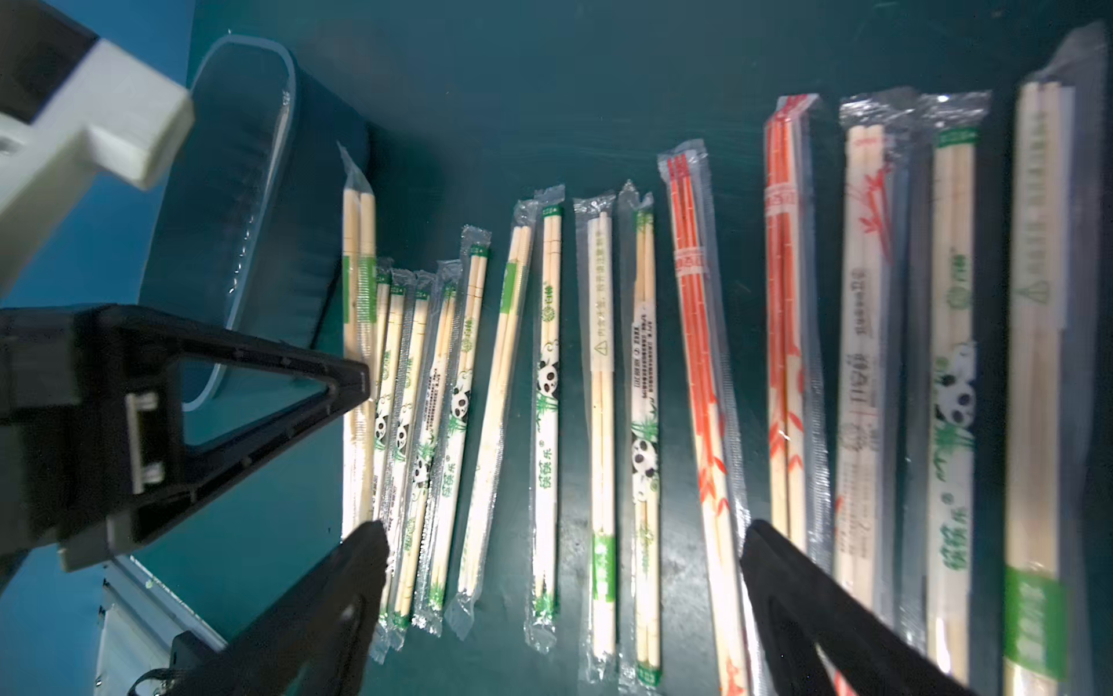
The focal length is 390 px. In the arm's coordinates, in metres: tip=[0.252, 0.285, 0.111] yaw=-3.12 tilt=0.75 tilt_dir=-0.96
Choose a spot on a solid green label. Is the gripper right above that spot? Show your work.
Solid green label: pixel (512, 267)
Spot straight below the gripper: (656, 481)
Error right in the image ≈ -0.079 m
Error up in the image ≈ 0.106 m
Image right, in the arm's axes = (cos(yaw), sin(yaw)) = (cos(-3.12), sin(-3.12)) = (-1.000, -0.022)
Image up, in the arm's axes = (-sin(yaw), cos(yaw)) = (0.022, -1.000)
Move = error right × image right + error up × image up = -0.079 × (-1.000, -0.022) + 0.106 × (0.022, -1.000) = (0.081, -0.104) m
Target = tip + move = (0.252, 0.285) + (0.081, -0.104) = (0.333, 0.181) m
Length of the move = √(0.081² + (-0.104)²) = 0.132 m
Lined up (within 0.02 m)? 0.132 ≥ 0.02, so no
